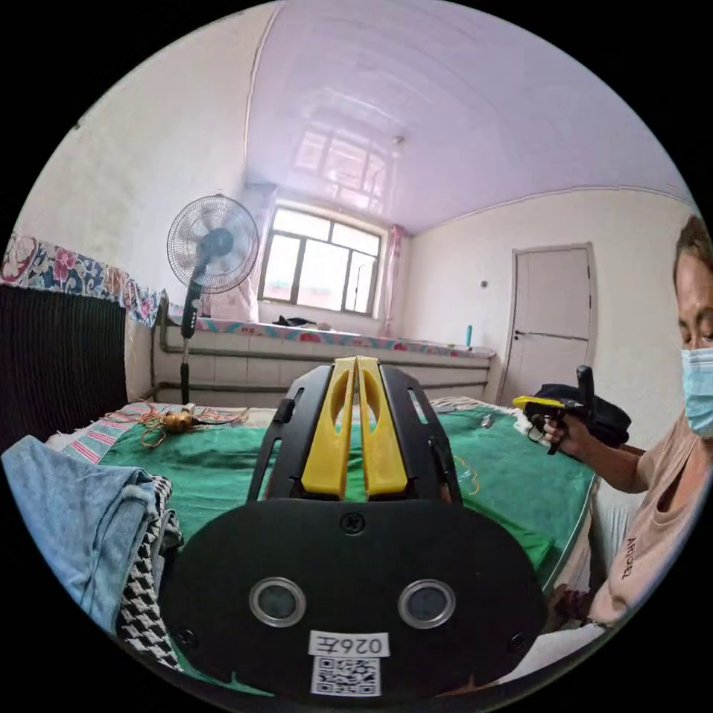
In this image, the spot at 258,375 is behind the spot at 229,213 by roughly 63 centimeters.
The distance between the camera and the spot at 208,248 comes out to 81 centimeters.
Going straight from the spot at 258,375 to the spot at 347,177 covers 327 centimeters.
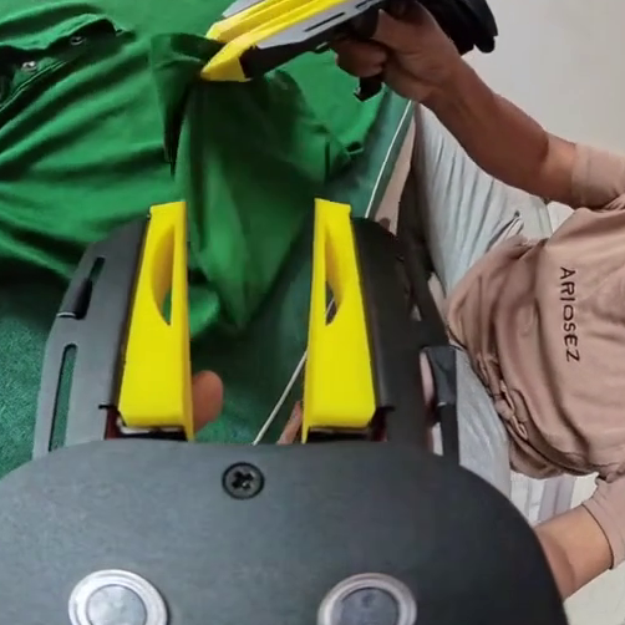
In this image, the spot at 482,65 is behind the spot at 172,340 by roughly 184 centimeters.
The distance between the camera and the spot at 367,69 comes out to 21 centimeters.
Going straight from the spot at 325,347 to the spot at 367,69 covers 22 centimeters.
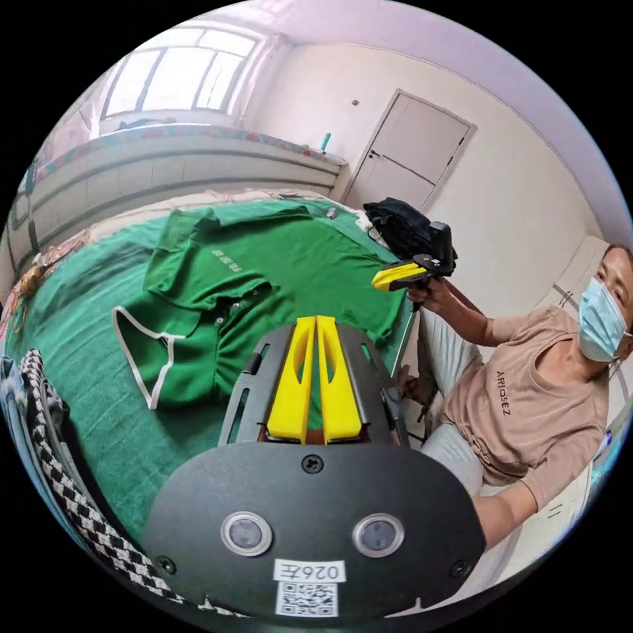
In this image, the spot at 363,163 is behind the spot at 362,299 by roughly 159 centimeters.
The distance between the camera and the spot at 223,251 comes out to 47 centimeters.
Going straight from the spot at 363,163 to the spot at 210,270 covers 294 centimeters.
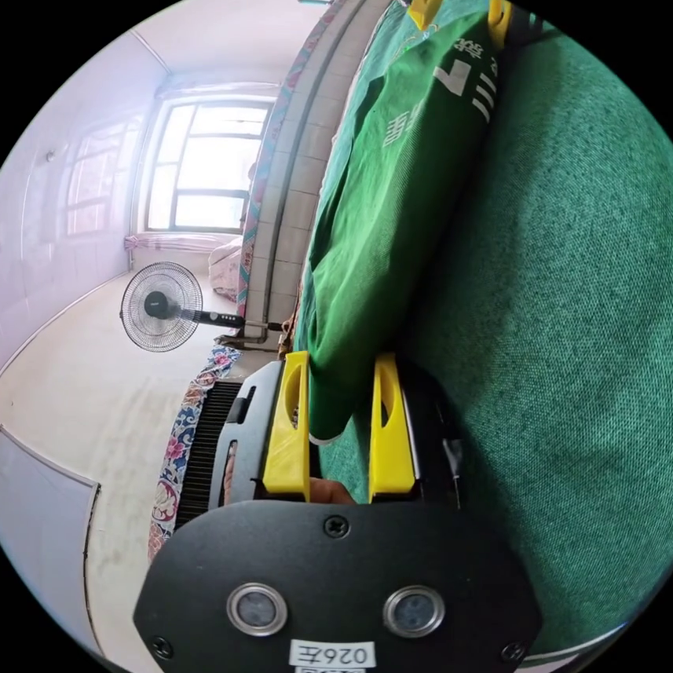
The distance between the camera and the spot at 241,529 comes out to 4 centimeters.
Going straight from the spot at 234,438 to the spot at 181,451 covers 107 centimeters.
